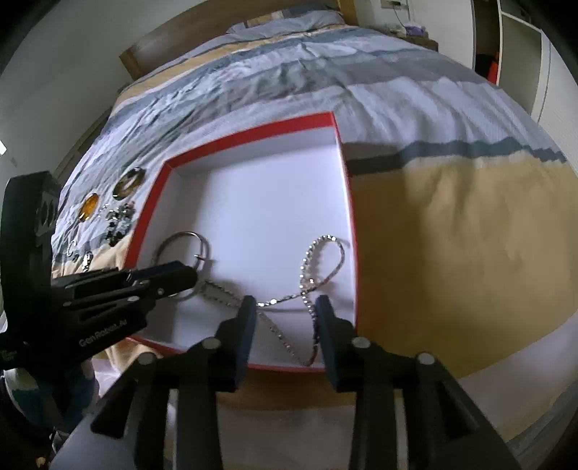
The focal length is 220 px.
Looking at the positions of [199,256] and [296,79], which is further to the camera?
[296,79]

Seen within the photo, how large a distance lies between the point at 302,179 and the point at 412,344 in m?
0.162

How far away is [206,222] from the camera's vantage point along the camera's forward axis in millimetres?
210

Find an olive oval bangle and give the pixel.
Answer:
(127, 182)

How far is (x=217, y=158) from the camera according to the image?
0.231 metres

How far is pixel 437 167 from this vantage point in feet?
0.499

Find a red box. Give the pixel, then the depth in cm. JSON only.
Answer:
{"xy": [253, 131], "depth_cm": 20.1}

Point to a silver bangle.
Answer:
[180,233]

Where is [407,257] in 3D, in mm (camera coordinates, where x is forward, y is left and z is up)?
(134, -83, -10)

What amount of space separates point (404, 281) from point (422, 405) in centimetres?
9.4

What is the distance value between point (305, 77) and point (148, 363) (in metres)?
0.449

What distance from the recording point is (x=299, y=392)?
11.2 centimetres

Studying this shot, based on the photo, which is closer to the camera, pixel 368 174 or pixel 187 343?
pixel 187 343

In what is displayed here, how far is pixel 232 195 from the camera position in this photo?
21.6 cm

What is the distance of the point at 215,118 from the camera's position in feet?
1.078

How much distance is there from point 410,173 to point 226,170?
19.2 cm

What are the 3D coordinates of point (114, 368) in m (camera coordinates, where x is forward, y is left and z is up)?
(0.149, 0.177, -0.130)

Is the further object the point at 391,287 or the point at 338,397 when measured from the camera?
the point at 391,287

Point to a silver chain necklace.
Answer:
[307,260]

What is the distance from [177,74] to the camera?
0.922 m

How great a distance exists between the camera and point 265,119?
0.269 meters
